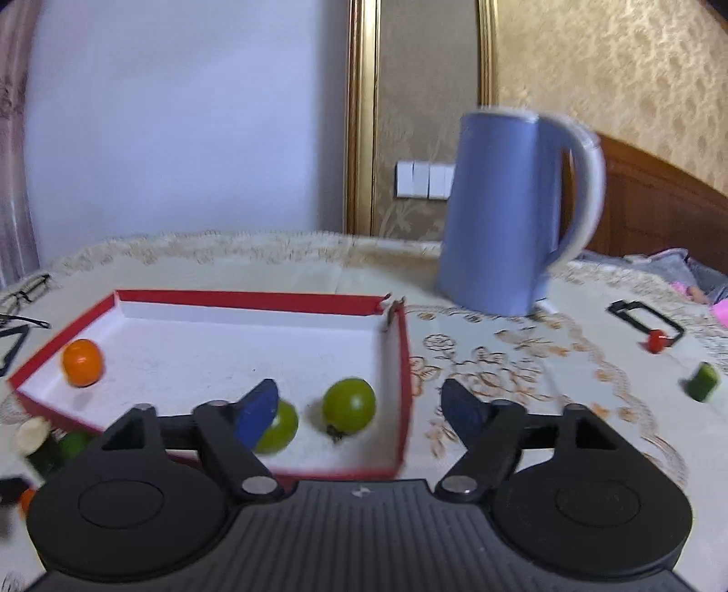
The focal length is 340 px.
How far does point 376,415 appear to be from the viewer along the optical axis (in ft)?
0.72

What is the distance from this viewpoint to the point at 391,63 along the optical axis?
70.5 cm

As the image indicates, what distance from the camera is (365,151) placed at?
782 millimetres

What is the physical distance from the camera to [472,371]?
0.27 meters

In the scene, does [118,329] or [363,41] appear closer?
[118,329]

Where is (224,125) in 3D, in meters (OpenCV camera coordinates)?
(-0.381, -0.499, 0.806)

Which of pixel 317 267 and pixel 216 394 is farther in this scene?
pixel 317 267

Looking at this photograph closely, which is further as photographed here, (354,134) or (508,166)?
(354,134)

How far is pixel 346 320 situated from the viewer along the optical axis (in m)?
0.31

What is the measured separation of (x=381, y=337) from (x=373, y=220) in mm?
621

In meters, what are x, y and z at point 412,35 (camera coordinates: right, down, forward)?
(0.133, -0.697, 0.674)

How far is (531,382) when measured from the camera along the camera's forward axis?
0.25 metres

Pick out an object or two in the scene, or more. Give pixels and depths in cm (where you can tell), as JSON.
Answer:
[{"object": "kettle", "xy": [496, 214], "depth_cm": 32.7}, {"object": "glasses", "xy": [23, 292]}]

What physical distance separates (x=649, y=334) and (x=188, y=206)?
3.588 feet

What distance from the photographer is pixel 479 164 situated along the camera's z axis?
32.3 cm

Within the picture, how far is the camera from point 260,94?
0.78 metres

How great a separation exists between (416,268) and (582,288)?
0.27m

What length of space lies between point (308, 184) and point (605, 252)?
941 millimetres
